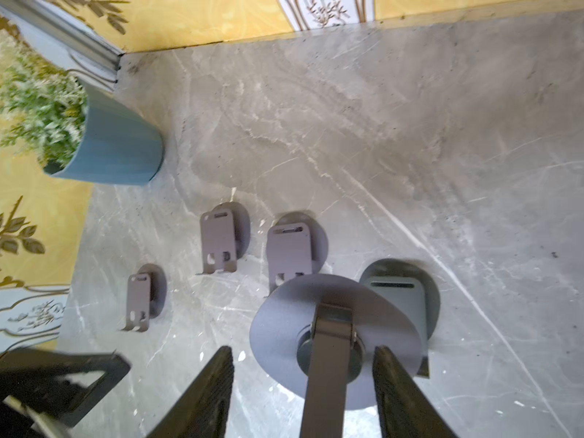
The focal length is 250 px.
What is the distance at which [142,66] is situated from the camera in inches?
19.76

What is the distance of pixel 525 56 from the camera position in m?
0.236

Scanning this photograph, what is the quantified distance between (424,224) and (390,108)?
0.430 ft

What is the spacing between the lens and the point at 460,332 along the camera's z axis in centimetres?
23.1

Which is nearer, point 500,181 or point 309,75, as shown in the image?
point 500,181

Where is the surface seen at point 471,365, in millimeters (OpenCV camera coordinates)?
(168, 129, 225)

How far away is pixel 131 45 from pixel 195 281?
475 mm

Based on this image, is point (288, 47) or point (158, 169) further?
point (158, 169)

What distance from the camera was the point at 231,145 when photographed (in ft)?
1.249

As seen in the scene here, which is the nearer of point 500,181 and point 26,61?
point 500,181

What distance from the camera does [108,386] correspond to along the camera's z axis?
0.176 meters

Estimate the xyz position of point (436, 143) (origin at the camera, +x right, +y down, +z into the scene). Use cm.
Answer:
(15.5, -7.5, 26.0)

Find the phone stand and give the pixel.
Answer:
(283, 315)

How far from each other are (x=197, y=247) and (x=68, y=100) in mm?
241

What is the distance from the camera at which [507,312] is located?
0.218 metres

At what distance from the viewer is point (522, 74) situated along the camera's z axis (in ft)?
0.773

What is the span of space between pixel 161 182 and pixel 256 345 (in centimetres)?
38.4

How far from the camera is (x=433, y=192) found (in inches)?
10.08
